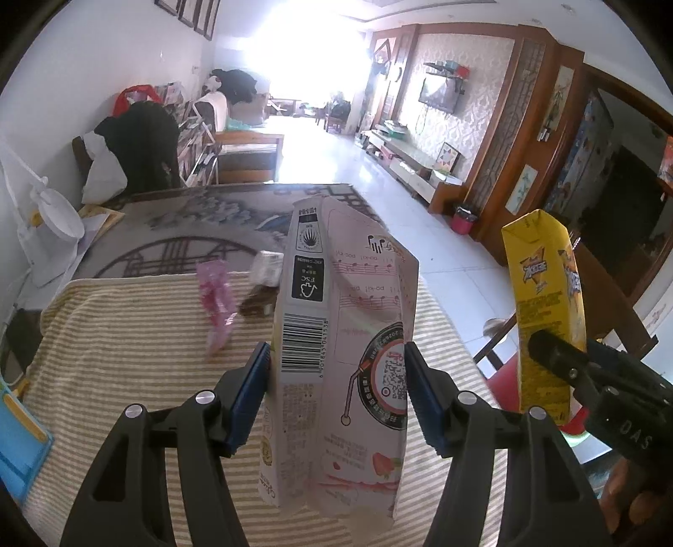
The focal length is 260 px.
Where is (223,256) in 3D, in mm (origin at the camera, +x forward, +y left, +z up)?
(431, 202, 50)

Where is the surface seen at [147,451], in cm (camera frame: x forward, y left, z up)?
(4.8, 5.4, -4.8)

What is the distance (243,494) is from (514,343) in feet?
5.84

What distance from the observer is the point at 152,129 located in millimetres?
551

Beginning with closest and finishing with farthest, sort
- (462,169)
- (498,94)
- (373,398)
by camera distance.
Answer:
(373,398), (498,94), (462,169)

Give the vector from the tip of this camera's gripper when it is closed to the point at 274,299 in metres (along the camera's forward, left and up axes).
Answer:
(0.220, 0.085, 0.014)

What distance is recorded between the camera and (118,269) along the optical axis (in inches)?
13.92

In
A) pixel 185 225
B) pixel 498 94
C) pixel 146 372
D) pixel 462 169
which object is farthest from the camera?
pixel 462 169

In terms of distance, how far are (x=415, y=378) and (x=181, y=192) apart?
27.84 inches

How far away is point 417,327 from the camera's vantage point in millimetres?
398

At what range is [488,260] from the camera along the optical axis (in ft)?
6.89

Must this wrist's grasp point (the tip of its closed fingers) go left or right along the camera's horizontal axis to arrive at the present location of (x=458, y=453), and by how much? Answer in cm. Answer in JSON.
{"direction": "right", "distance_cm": 3.5}

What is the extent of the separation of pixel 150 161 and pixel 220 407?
34.35 inches

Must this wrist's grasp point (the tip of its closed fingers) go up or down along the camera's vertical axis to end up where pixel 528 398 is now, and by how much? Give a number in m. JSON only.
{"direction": "down", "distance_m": 0.032}

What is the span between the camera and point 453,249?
2.07 metres

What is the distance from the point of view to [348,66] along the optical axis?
11.910 ft

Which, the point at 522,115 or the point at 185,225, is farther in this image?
the point at 522,115

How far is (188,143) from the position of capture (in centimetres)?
110.3

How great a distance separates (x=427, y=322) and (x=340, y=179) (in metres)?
2.52

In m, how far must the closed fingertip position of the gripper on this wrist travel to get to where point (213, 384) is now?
0.22

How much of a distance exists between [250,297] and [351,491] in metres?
0.30

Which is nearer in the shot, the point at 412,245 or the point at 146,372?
the point at 146,372

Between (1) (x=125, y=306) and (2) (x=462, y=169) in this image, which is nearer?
(1) (x=125, y=306)

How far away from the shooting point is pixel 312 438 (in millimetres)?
94

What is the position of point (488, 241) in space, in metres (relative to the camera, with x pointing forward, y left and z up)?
(2.199, -1.479, 0.414)

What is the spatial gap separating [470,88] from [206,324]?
3160 millimetres

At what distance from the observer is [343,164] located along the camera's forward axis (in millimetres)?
2994
